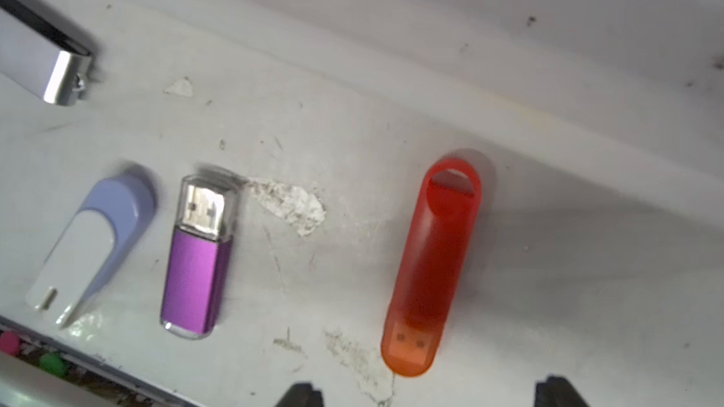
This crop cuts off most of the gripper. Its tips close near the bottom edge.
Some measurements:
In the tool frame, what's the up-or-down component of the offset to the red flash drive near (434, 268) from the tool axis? 0.6 centimetres up
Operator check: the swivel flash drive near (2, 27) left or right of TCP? left
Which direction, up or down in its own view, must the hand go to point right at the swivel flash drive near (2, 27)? up
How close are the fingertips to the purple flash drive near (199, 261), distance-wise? about 8.5 centimetres
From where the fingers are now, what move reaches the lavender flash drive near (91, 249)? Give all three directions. 10.9 centimetres left, 0.2 centimetres up, 4.8 centimetres forward
